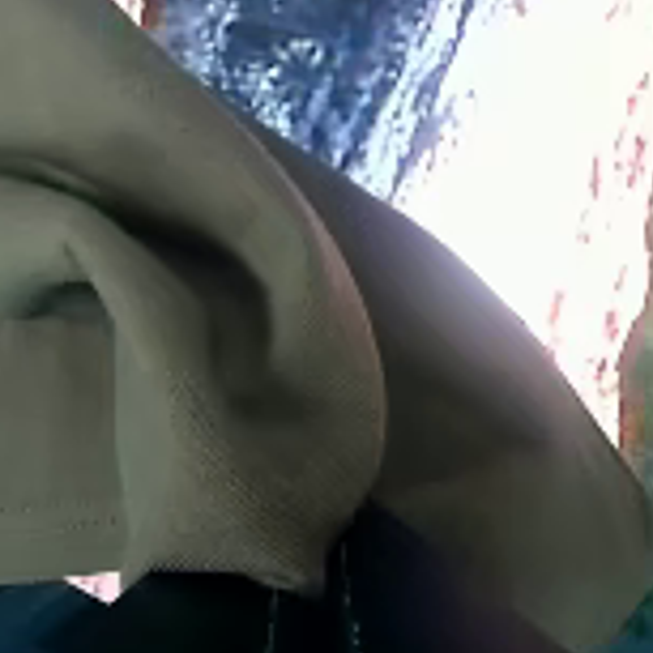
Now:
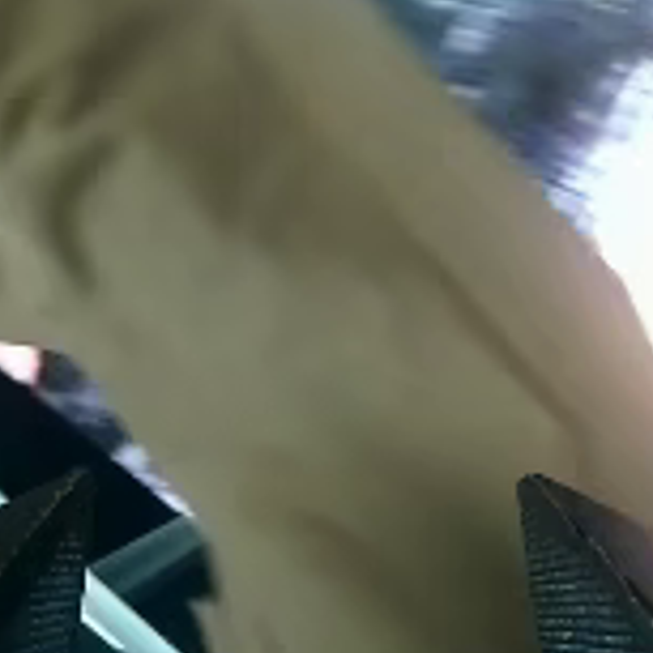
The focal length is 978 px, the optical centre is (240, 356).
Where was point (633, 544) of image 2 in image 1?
on the gripper
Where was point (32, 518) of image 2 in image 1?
on the gripper
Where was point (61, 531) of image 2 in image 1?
on the gripper
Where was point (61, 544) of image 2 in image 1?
on the gripper
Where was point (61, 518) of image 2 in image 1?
on the gripper
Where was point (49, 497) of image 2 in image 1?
on the gripper
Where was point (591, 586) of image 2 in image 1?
on the gripper
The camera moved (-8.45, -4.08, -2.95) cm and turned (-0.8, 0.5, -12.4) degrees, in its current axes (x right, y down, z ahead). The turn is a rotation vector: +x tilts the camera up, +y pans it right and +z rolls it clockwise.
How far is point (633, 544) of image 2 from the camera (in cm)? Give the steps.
Same point in image 1: it moves with the camera, so can't triangulate
Depth by eye ~ 13.5 cm
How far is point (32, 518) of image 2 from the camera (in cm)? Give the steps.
Same point in image 1: it moves with the camera, so can't triangulate
Depth by eye ~ 14.4 cm
